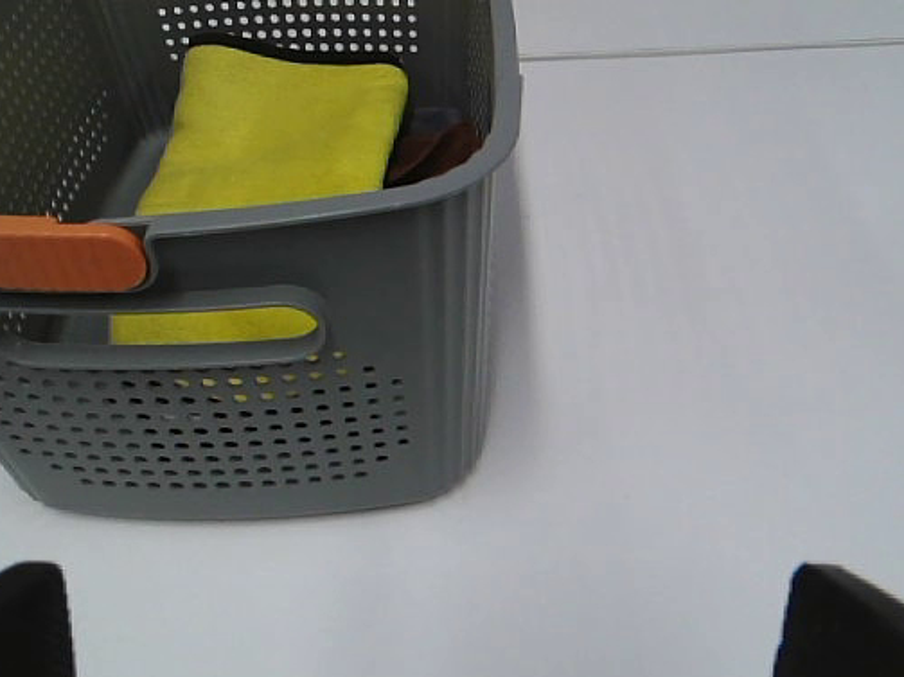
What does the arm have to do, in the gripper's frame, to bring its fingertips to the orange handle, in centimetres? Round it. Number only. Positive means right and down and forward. -12, -2, 15
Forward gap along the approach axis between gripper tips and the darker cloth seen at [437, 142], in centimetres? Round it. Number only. 44
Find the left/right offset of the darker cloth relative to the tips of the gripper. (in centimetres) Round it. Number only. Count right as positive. 1
